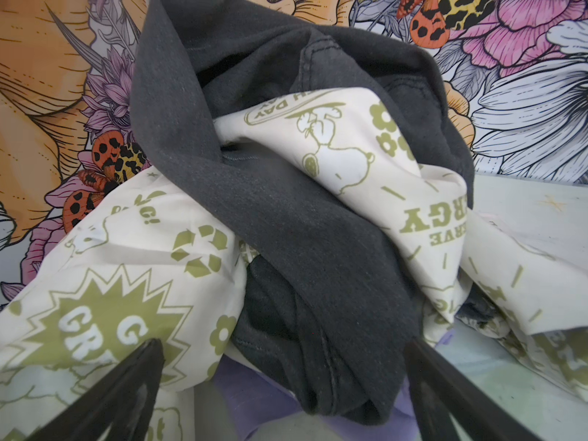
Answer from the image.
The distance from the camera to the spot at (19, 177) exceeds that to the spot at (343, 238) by 102 millimetres.
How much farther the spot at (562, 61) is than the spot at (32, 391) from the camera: 217 millimetres.
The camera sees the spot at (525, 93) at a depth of 351 millimetres.
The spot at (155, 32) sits 139 millimetres from the camera.
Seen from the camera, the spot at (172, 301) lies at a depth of 108 millimetres.
